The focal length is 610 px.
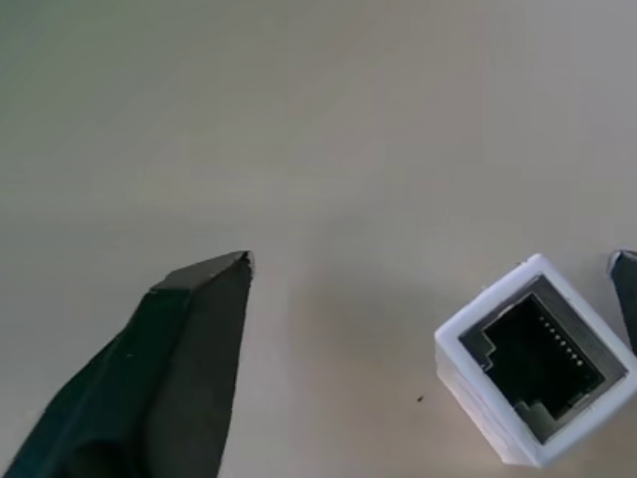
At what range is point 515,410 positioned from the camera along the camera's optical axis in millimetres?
87

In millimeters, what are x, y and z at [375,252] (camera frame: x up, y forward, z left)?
(-3, 109, -10)

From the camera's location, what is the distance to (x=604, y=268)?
0.103 m

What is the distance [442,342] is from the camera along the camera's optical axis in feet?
0.278

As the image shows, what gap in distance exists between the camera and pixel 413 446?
97mm

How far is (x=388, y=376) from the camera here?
0.102 m

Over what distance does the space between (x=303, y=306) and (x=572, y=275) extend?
0.048 m

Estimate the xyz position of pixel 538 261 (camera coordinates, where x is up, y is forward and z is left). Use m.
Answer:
(-0.003, 0.085, -0.032)

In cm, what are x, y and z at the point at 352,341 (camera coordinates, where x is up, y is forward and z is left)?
(-1.8, 10.4, -0.6)

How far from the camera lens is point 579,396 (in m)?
0.086

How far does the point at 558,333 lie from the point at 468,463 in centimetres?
2.6

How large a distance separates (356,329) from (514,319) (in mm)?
28

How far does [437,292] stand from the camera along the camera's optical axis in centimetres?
10.5

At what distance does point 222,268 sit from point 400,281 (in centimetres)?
3.3

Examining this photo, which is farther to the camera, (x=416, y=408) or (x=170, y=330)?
(x=416, y=408)

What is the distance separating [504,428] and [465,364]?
1.1cm

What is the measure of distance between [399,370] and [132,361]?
0.158 feet

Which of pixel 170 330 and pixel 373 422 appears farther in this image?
pixel 373 422

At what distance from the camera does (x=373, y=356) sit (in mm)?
103

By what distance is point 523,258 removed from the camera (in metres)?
0.106
